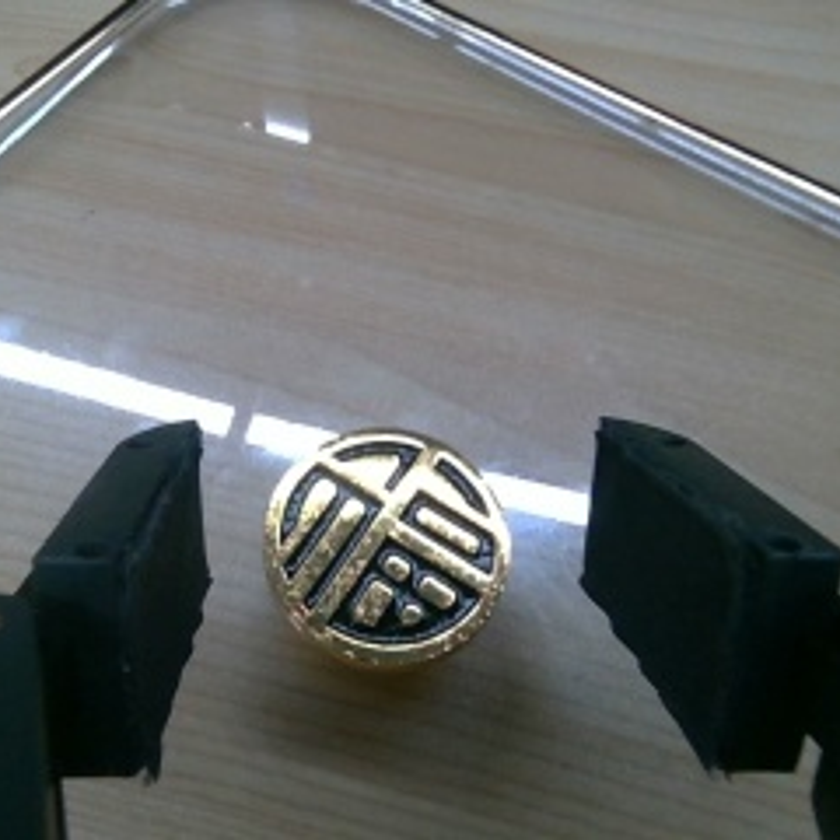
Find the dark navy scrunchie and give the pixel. Not in the image.
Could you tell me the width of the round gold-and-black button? 33 millimeters.
